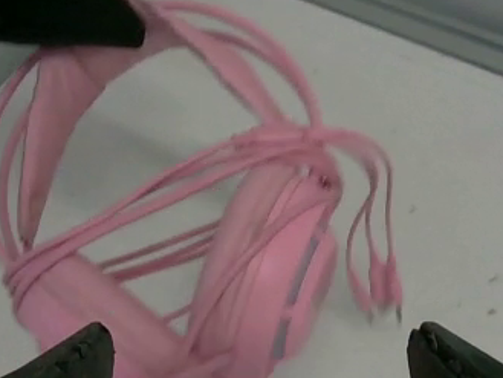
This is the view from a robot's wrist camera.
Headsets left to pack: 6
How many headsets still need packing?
There are 6 headsets left to pack.
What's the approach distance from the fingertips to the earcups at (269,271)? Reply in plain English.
In the pointing direction, the distance still to close between the jaws and the earcups at (269,271) is 0.063 metres.
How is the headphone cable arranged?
Wrapped around the headphones
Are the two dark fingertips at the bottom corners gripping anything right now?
No, the two fingertips are spread apart and don't appear to be gripping anything.
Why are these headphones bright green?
They aren't green; the headphones are pink.
